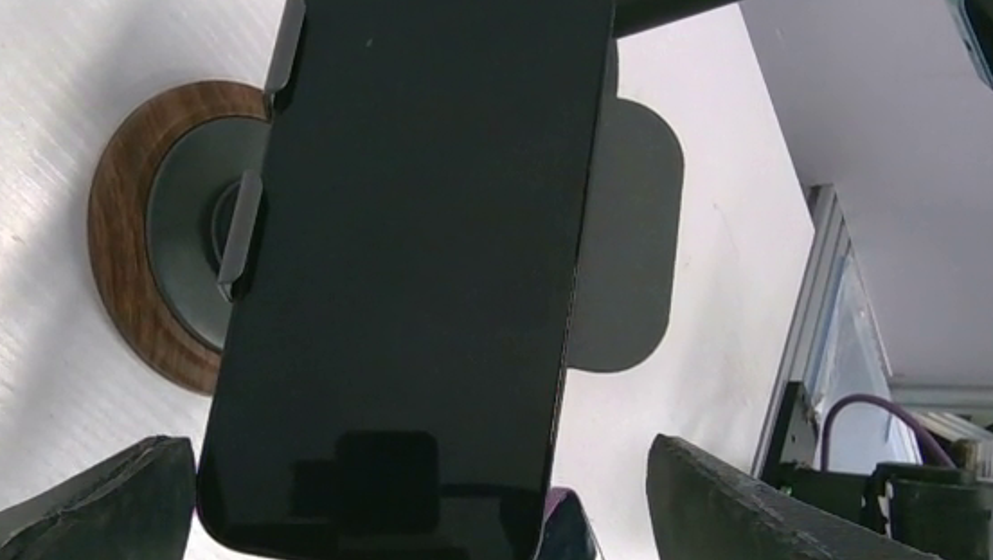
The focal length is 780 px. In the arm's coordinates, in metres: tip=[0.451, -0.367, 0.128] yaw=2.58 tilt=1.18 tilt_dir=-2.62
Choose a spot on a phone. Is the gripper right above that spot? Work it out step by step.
Phone: pixel (375, 463)
Spot straight below the gripper: (372, 454)
Offset right in the image ≈ 0.001 m
Offset up in the image ≈ -0.002 m
Image right, in the arm's axes = (cos(yaw), sin(yaw)) = (cos(2.58), sin(2.58)) = (-0.846, 0.533)
Image up, in the arm's axes = (-sin(yaw), cos(yaw)) = (-0.533, -0.846)
Move = offset right × image right + offset up × image up = 0.001 × (-0.846, 0.533) + (-0.002) × (-0.533, -0.846) = (0.000, 0.002) m
Target = tip + move = (0.451, -0.367) + (0.000, 0.002) = (0.451, -0.365) m
Length of the move = √(0.000² + 0.002²) = 0.002 m
Lined up (within 0.02 m)? 0.002 < 0.02, so yes
